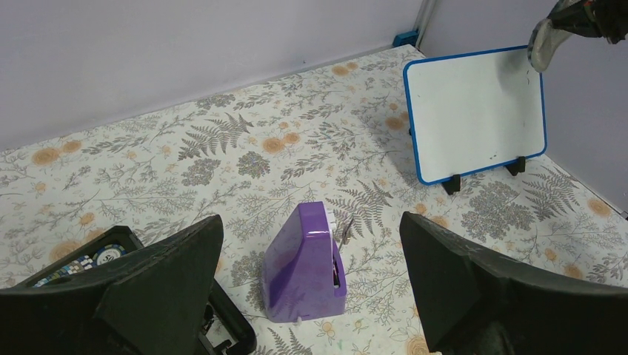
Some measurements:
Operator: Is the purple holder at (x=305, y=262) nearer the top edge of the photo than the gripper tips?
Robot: no
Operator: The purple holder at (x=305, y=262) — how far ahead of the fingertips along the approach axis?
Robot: 2.2 in
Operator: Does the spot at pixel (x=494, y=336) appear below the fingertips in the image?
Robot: yes
